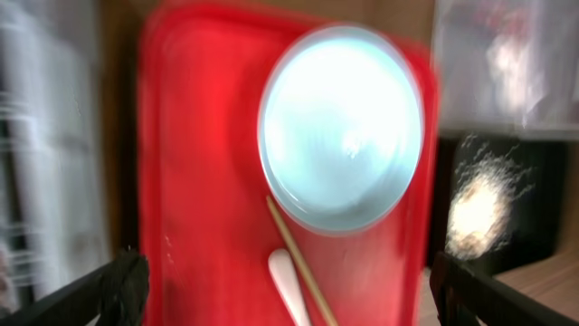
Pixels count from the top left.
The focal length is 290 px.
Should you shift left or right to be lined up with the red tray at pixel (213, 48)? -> Left.
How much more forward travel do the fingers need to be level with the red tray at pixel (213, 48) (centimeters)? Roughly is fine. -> 17 cm.
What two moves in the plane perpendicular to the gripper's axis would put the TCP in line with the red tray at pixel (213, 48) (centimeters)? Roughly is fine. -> Left 6 cm and up 5 cm.
